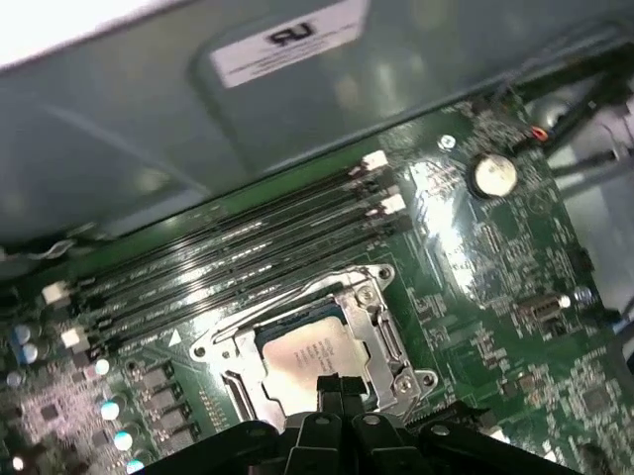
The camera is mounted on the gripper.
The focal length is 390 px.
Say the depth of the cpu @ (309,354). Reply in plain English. From the viewpoint of this photo, the cpu @ (309,354) is 18.0 centimetres away.
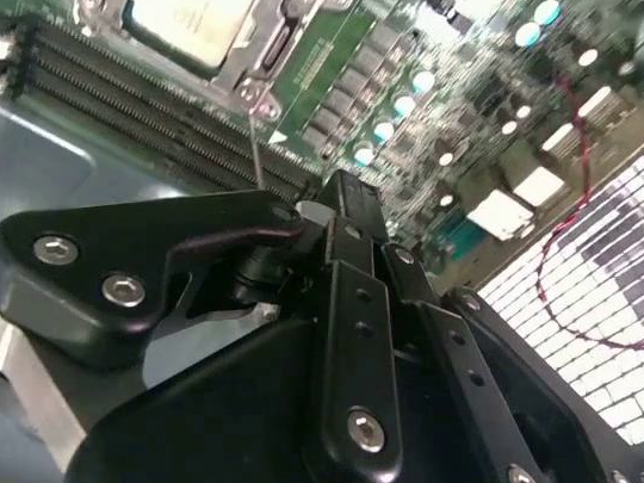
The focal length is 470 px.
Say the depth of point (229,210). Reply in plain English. From the viewpoint of this photo, point (229,210) is 10.1 centimetres away.
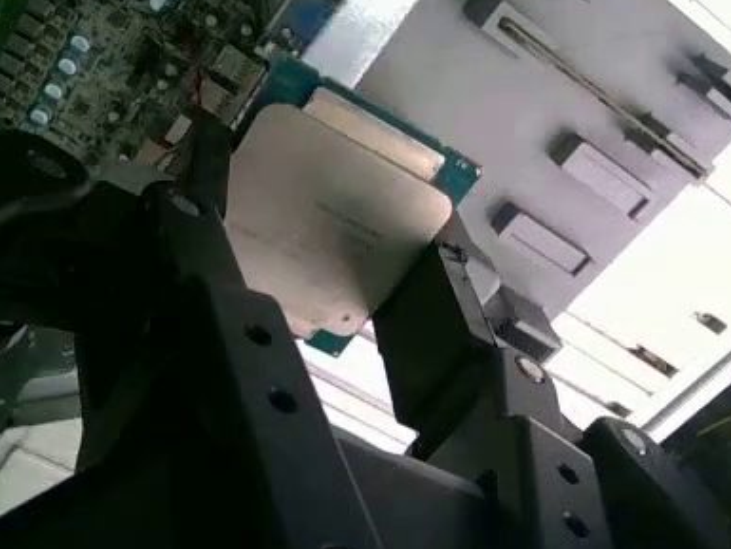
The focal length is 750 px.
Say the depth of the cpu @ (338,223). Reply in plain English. From the viewpoint of this photo, the cpu @ (338,223) is 14.4 centimetres away.
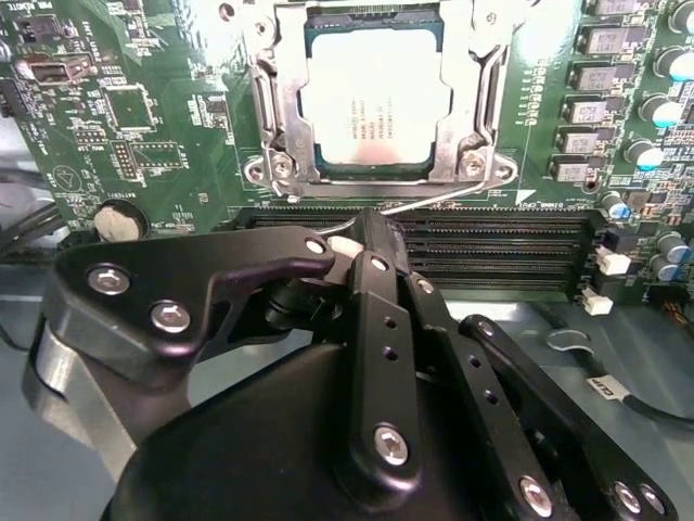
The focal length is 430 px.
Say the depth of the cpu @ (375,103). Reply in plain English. From the viewpoint of this photo, the cpu @ (375,103) is 14.3 centimetres away.
